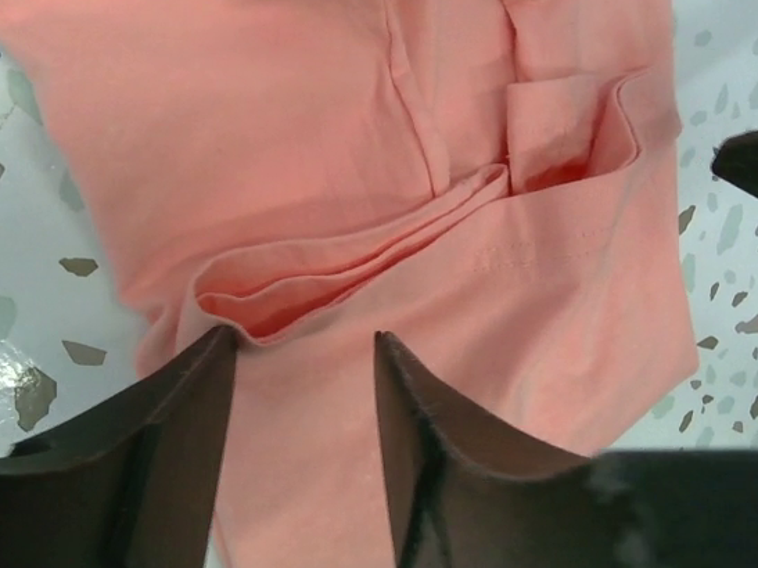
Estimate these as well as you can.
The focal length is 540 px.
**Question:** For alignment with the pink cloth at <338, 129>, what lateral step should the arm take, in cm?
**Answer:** 1.0 cm to the right

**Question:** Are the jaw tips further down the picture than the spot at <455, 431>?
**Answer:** no

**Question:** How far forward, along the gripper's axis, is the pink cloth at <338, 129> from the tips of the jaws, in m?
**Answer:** about 0.068 m

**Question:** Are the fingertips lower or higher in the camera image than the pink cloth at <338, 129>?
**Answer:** lower

